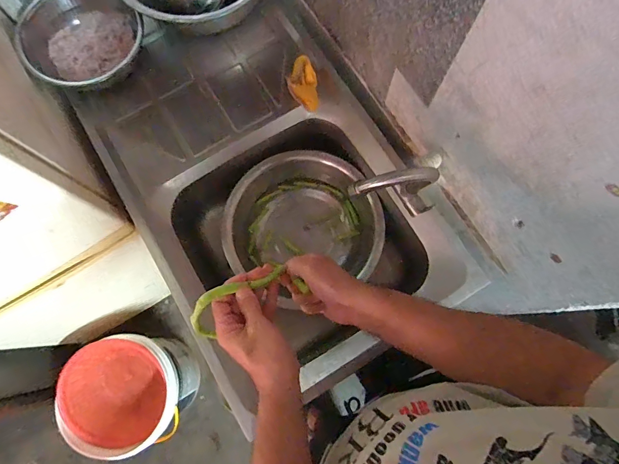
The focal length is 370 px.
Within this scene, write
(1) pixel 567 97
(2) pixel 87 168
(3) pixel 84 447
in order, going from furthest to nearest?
(3) pixel 84 447 > (2) pixel 87 168 > (1) pixel 567 97

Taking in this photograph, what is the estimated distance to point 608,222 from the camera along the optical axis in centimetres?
42.1

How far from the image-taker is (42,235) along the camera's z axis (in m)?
0.61

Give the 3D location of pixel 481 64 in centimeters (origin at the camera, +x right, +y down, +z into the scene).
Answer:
(21.5, -21.0, 46.6)

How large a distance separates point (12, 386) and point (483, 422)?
165.4 centimetres

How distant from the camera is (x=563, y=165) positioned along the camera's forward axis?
0.43 metres

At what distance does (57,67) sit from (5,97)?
202 mm

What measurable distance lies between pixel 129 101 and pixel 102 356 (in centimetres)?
80.9

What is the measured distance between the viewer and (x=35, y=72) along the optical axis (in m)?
0.71

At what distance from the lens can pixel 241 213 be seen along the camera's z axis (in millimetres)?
847

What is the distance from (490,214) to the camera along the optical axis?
2.038 ft

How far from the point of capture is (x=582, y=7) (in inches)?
12.99

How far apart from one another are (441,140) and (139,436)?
123.2cm

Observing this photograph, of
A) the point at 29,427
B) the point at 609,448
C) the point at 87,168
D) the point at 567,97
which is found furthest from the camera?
the point at 29,427

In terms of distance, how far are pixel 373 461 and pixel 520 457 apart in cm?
12.3

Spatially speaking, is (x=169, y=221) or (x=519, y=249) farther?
(x=169, y=221)

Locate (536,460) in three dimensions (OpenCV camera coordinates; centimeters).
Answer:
(13.9, 14.0, 22.8)

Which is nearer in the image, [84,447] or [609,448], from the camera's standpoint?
[609,448]

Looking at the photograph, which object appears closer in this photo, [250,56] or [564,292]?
[564,292]

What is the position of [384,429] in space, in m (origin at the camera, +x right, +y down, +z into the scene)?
(0.068, 0.180, 0.336)

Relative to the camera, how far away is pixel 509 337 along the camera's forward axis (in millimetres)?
380

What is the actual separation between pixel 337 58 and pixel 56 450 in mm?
1718

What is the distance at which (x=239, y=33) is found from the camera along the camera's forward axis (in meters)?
0.83
